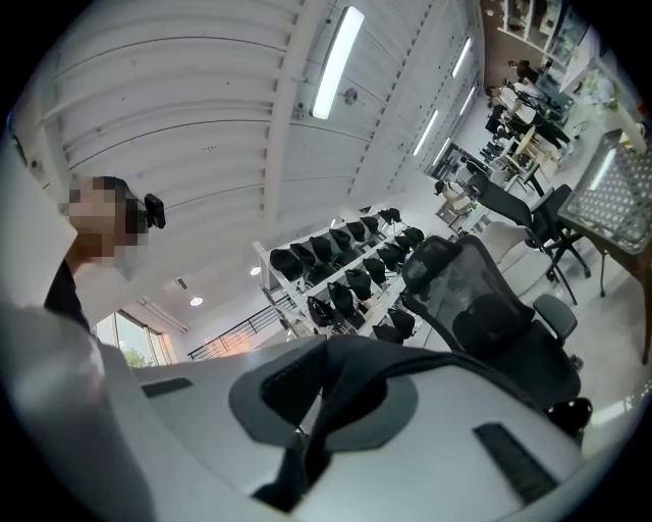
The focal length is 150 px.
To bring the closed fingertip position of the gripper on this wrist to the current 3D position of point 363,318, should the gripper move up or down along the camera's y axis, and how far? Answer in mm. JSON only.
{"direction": "down", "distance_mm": 425}

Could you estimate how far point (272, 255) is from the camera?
1.018 m

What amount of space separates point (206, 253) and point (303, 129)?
1943 mm

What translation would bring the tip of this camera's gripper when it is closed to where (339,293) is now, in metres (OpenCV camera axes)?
(0.080, 0.164, 0.894)

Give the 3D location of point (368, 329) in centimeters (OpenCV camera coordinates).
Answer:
(25.9, 45.5, 94.2)

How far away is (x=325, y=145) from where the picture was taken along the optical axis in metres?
1.912

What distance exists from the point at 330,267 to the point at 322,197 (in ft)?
6.060

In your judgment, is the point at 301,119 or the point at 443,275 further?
the point at 301,119

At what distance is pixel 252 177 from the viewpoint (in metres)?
1.579

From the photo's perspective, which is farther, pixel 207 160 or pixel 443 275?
pixel 207 160

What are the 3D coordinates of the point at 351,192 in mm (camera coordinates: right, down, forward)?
(516, -1517, 3239)

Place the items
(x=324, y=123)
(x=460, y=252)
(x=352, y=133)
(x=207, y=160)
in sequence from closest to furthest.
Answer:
(x=460, y=252), (x=207, y=160), (x=324, y=123), (x=352, y=133)

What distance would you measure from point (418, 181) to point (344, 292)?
5.818 metres

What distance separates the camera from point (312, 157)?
193.6 centimetres

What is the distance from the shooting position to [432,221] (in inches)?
187.05

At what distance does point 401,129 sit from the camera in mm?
2648

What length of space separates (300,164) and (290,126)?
0.541 m

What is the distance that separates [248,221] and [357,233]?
1.531 meters

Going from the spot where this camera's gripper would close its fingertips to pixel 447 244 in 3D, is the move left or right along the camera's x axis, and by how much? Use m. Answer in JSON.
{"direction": "right", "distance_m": 0.588}

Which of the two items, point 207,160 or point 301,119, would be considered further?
point 301,119

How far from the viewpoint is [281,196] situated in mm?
2097

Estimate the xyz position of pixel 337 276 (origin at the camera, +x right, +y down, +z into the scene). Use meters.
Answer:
(0.067, 0.122, 1.136)

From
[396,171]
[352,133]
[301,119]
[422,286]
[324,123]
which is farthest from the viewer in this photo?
[396,171]

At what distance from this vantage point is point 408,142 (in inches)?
124.80

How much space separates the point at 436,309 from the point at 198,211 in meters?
2.294

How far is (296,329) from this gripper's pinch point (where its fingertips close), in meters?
1.376

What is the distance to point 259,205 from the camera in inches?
76.23
